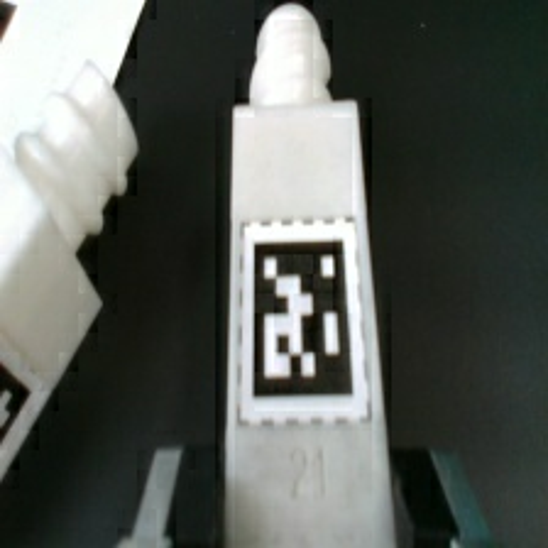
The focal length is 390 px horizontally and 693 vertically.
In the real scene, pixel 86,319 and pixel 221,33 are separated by 7.6 cm, point to point.
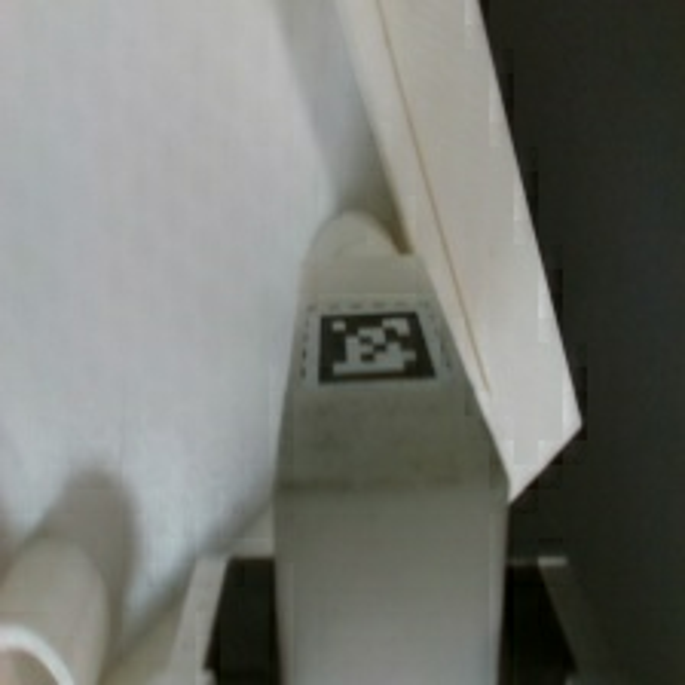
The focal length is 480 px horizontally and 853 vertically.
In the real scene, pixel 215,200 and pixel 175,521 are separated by 6.2 cm, point to point.
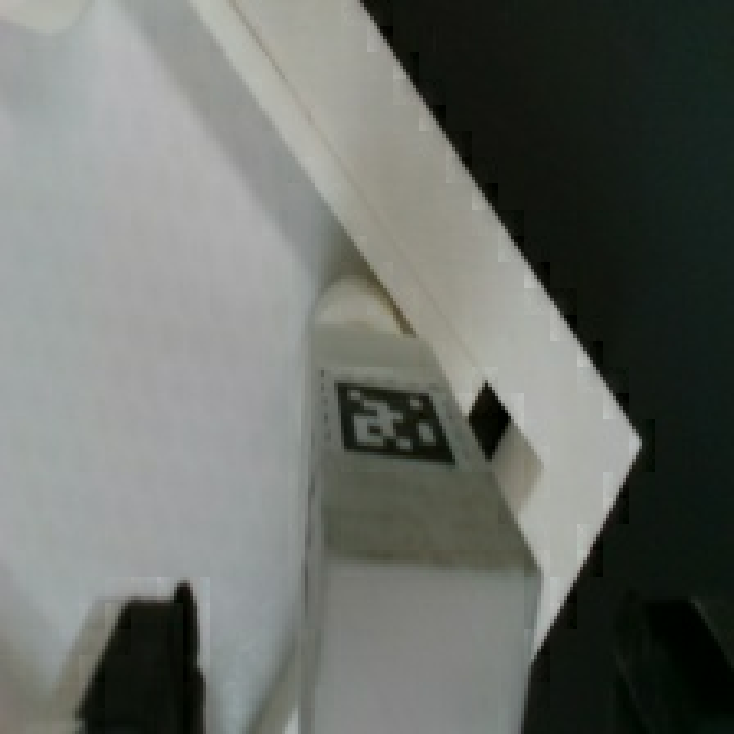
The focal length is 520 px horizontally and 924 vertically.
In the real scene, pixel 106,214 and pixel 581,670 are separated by 17.8 cm, point to point.
